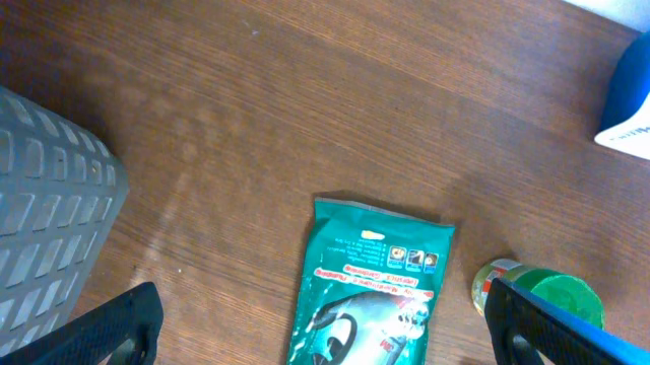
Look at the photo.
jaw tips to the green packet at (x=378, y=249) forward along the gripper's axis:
7.1 inches
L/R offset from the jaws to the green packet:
right 2.0 inches
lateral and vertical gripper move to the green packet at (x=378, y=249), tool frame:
right 2.0 inches / down 4.8 inches
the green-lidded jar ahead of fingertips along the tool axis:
4.9 inches
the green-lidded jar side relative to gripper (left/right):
right
